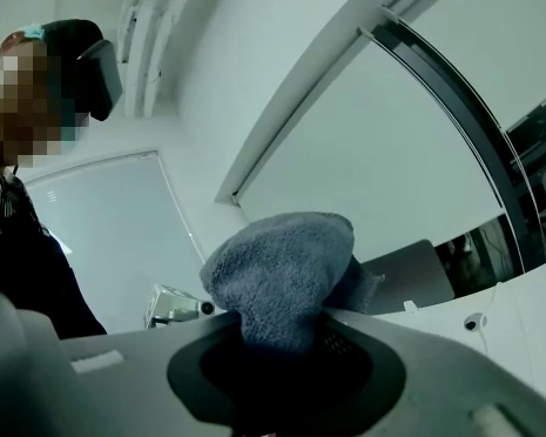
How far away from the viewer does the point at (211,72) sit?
95.9 centimeters.
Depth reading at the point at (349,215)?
75.4 centimeters.
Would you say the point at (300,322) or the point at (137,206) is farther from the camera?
The point at (137,206).
